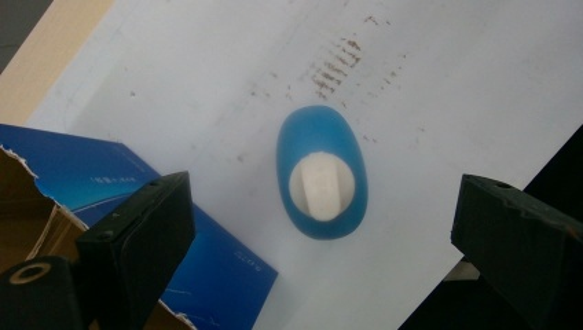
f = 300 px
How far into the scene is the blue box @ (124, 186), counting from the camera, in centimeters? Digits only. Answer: 27.1
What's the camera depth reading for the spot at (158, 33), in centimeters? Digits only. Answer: 35.5
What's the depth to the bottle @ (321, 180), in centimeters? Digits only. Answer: 14.0
